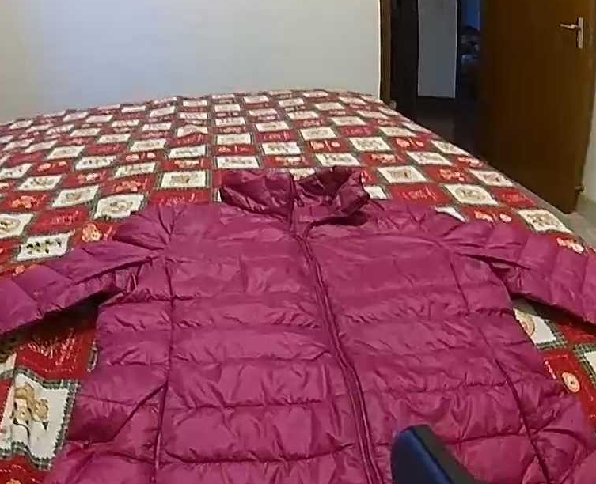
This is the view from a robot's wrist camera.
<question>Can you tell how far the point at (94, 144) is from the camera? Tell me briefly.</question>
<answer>The point at (94, 144) appears at a camera distance of 1.061 m.</answer>
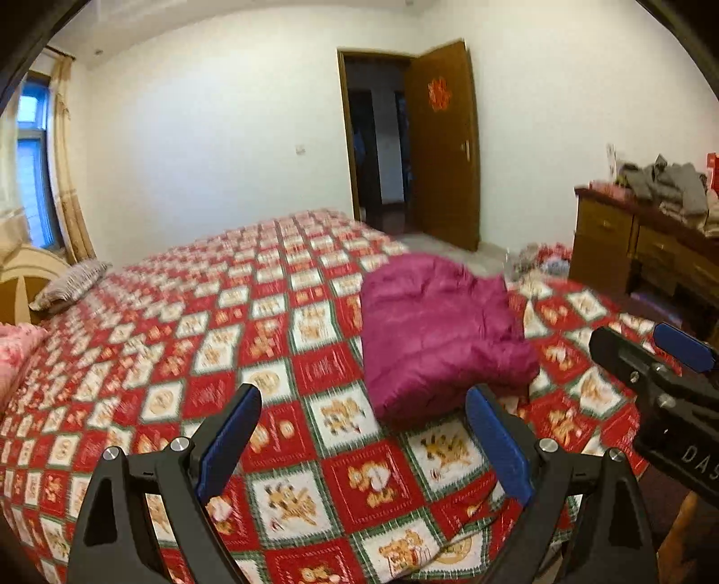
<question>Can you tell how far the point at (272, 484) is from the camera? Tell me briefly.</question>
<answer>The point at (272, 484) appears at a camera distance of 0.251 m.</answer>
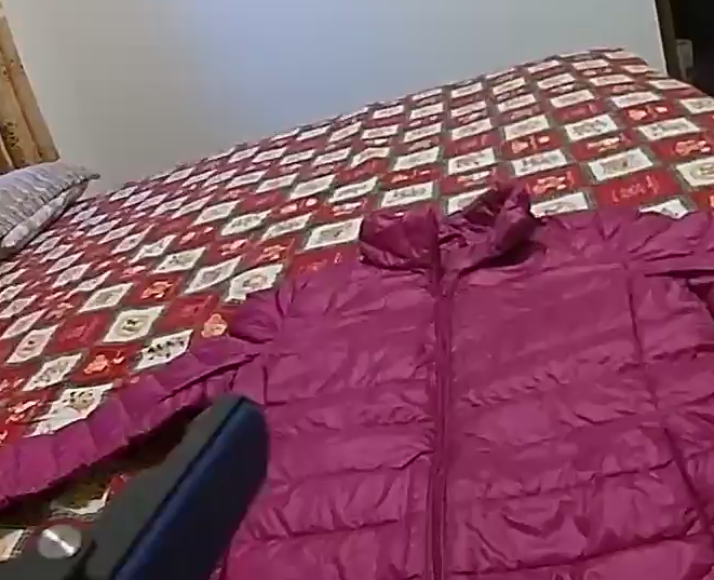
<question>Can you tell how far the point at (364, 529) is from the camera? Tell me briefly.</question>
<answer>The point at (364, 529) appears at a camera distance of 0.390 m.</answer>
